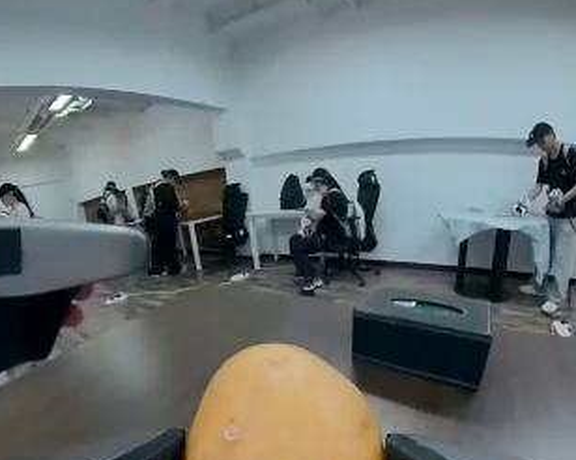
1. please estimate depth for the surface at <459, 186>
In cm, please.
312.1
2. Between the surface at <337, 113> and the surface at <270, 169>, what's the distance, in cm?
123.4
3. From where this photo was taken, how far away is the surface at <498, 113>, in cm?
274.8
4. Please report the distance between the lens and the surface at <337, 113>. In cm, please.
363.4
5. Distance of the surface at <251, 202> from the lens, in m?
4.476
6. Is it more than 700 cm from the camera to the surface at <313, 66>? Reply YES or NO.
NO
